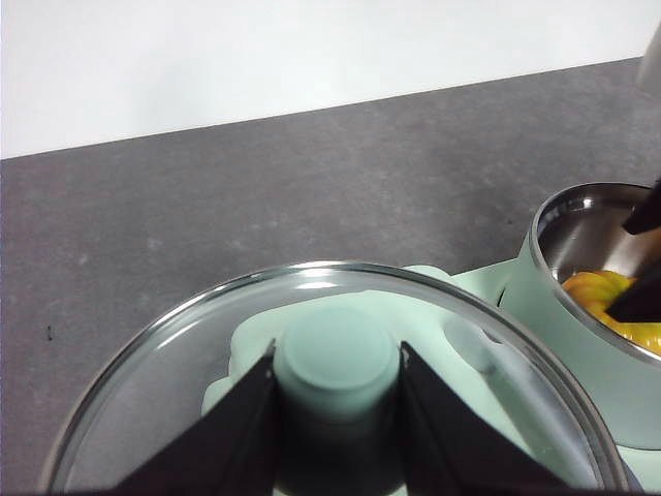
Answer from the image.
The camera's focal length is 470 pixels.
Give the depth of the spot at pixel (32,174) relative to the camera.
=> 534 mm.
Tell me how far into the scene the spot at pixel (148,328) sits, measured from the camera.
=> 169 mm.
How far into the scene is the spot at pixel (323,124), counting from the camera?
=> 640 mm.
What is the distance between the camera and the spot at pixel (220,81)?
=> 589 mm.
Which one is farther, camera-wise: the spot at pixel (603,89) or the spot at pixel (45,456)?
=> The spot at pixel (603,89).
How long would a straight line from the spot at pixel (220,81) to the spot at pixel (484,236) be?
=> 372 mm.
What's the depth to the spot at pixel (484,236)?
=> 500 mm.
